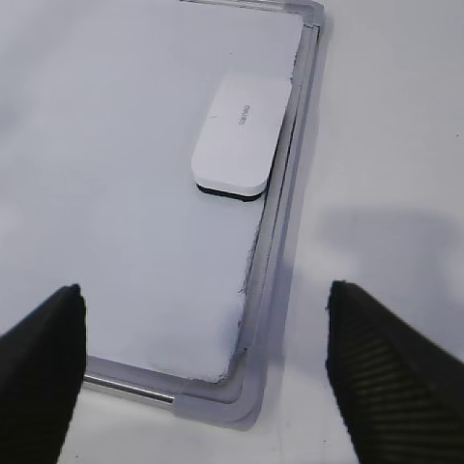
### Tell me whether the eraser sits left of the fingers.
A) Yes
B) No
B

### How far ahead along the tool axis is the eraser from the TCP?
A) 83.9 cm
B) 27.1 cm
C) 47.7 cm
B

